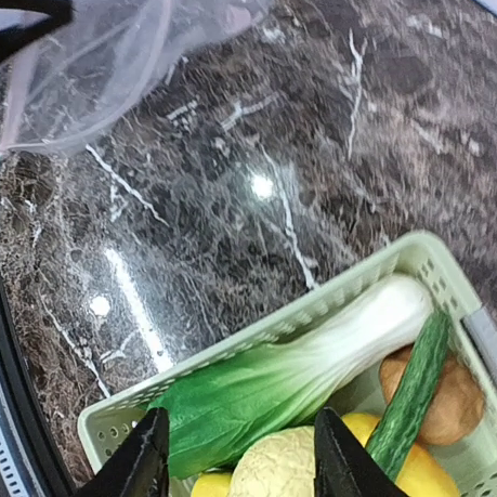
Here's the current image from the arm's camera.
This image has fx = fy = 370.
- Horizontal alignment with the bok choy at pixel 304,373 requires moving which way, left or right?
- right
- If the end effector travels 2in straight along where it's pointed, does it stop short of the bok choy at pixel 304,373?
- yes
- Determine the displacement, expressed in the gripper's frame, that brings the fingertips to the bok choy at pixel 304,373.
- right: 1.7in, down: 3.7in, forward: 4.3in
